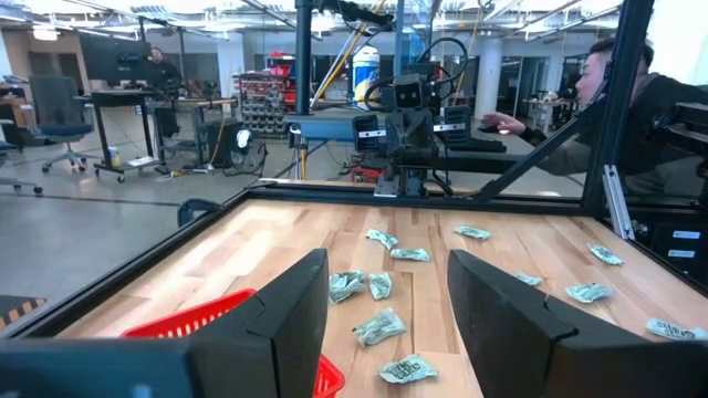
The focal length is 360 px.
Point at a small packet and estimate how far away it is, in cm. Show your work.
Location: (412, 369)
Endpoints: (380, 376), (429, 363)
Apparent size = sqrt((429 - 380)^2 + (376 - 363)^2) = 51 px
Physical size: about 4.6 cm
Depth = focal length * physical size / apparent size = 360 * 4.6 / 51 = 32.5 cm
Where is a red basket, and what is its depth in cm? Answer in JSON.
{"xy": [185, 321], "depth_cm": 30.9}
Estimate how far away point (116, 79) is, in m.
3.271
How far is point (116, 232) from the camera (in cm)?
225.1
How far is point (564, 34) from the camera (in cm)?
359.1
